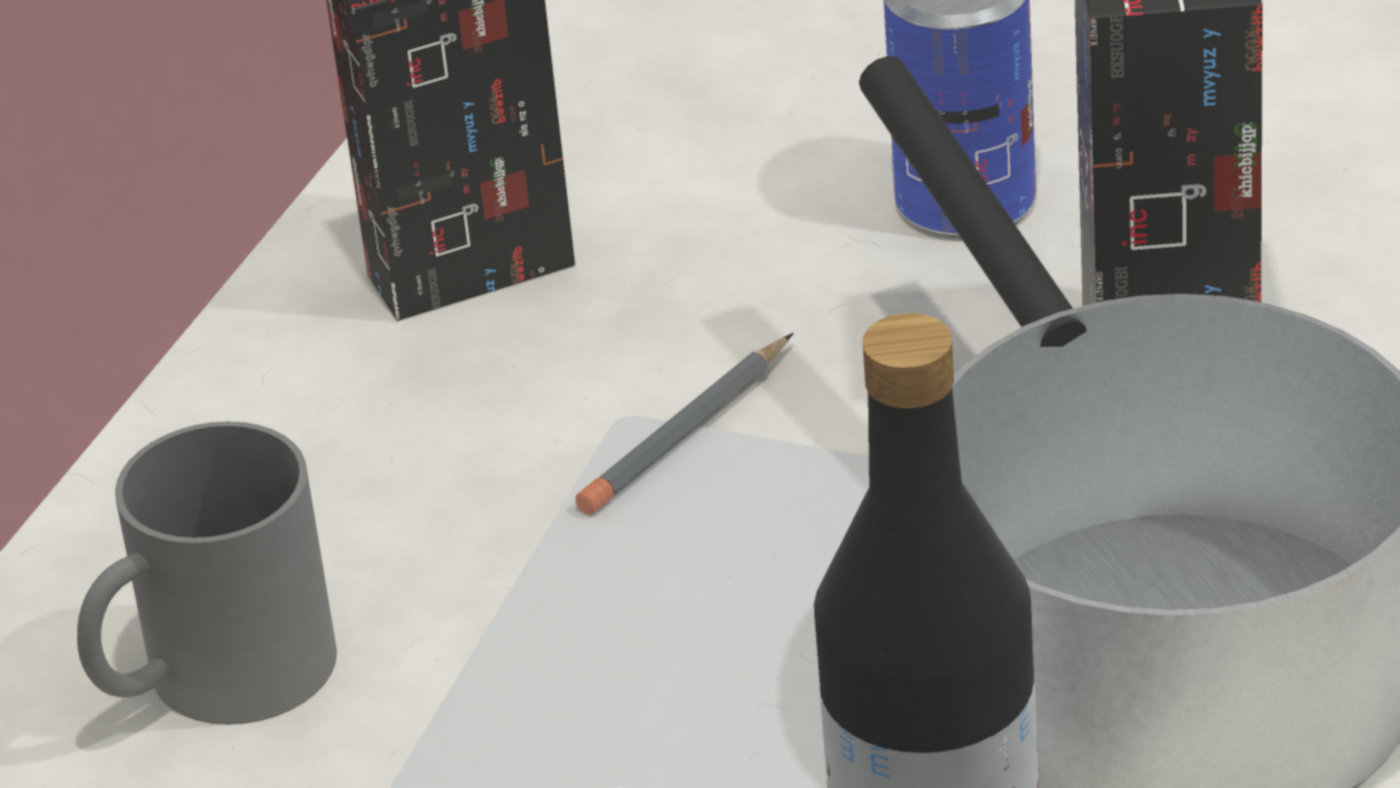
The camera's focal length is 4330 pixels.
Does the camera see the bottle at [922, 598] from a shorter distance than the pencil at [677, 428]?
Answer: yes
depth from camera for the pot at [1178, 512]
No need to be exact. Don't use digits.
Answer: six feet
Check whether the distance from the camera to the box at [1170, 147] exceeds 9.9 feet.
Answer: no
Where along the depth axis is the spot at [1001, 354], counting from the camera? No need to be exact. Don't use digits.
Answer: six feet
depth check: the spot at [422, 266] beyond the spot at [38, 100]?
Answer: no
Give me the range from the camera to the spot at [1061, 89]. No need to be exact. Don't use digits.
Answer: seven feet
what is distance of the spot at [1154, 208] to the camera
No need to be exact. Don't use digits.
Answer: six feet
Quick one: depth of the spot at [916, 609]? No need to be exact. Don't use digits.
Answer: five feet
